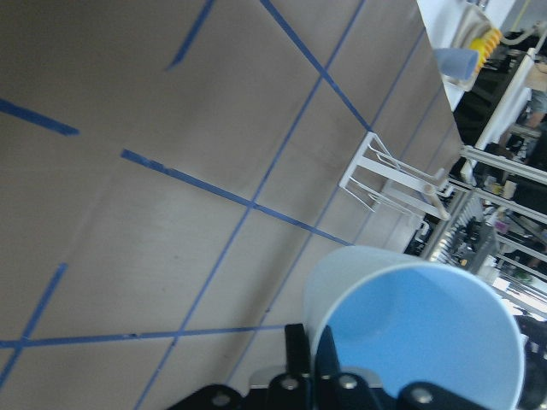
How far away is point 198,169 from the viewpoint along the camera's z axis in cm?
51.6

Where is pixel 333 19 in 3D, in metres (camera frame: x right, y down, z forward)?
(0.086, -0.277, 0.586)

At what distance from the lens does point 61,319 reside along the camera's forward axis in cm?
45.8

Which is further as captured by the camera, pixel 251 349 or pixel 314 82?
pixel 251 349

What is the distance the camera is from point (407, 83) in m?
0.85

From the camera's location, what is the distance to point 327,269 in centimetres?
17.4

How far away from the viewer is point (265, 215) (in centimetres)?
67.6

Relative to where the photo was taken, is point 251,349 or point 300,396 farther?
point 251,349

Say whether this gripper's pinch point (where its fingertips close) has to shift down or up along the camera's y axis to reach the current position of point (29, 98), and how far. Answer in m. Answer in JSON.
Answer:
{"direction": "up", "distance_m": 0.150}

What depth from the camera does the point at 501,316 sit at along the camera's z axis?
0.482ft

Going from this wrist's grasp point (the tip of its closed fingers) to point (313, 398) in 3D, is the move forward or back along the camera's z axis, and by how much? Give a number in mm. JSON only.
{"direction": "back", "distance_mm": 34}

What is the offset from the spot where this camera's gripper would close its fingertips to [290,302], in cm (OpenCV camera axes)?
(2.0, 15.9, 73.2)

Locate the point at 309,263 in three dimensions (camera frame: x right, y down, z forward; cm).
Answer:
(7.6, 12.7, 88.3)

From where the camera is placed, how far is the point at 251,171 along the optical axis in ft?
1.96

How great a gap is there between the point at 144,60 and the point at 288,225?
0.42 metres

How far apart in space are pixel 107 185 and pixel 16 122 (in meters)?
0.11

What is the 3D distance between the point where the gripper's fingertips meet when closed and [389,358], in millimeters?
59

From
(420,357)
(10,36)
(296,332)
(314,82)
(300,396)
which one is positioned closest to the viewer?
(300,396)

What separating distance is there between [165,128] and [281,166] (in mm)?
239

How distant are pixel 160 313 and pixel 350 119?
1.562ft

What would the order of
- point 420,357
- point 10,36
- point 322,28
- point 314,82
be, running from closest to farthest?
1. point 420,357
2. point 10,36
3. point 322,28
4. point 314,82

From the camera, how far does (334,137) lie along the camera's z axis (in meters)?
0.73

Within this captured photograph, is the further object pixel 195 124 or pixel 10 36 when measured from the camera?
pixel 195 124

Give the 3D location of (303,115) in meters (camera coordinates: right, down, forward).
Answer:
(0.045, -0.146, 0.635)

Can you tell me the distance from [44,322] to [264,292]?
422mm

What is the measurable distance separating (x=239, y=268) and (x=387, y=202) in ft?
1.82

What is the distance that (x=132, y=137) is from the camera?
426mm
